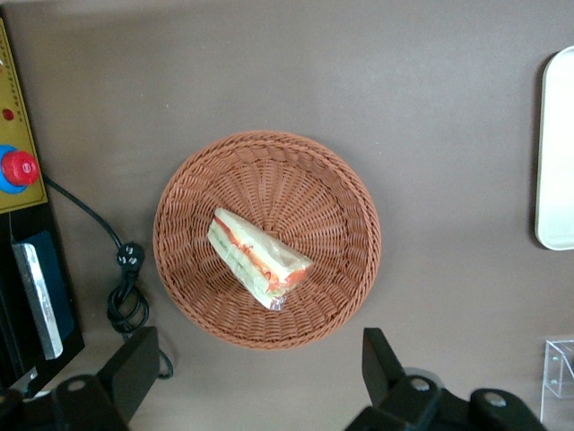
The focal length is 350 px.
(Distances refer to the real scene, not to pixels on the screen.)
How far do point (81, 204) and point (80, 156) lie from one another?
6.7 centimetres

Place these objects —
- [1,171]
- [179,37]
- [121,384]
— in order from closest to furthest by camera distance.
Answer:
1. [121,384]
2. [1,171]
3. [179,37]

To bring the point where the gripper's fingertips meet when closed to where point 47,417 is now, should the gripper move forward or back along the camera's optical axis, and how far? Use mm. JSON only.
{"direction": "back", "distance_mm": 67}

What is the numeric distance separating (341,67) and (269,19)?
0.357 feet

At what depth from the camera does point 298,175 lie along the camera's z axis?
46.7 cm

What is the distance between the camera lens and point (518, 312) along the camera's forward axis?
52.0cm

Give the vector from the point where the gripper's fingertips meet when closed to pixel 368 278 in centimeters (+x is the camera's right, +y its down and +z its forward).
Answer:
(11.5, 2.4, 29.0)

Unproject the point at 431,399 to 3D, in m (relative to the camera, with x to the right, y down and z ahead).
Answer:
(0.040, 0.050, 0.098)

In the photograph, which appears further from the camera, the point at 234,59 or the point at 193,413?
the point at 193,413

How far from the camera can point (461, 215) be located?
488 mm

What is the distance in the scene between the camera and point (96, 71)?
45.6 cm

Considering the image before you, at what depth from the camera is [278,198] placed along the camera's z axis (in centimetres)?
47.1

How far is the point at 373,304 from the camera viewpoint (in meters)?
0.522

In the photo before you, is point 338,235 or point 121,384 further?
point 338,235

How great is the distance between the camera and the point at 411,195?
19.03 inches

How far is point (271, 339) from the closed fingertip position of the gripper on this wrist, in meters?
0.341

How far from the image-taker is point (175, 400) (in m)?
0.569

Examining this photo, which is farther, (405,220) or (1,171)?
(405,220)

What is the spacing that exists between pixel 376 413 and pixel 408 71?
0.454 meters

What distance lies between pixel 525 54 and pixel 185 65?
436 mm

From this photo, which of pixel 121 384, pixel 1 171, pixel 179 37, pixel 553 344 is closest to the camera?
pixel 121 384

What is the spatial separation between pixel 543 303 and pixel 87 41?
0.736 metres

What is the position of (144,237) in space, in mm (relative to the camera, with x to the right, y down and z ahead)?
(-211, 25, 506)

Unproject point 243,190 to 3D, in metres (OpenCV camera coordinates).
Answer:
(-0.062, -0.040, 0.471)

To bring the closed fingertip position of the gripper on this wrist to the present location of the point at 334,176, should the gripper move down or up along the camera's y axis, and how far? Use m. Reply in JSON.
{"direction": "up", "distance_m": 0.107}

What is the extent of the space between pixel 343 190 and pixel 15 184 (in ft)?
1.288

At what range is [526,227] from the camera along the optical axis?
19.30 inches
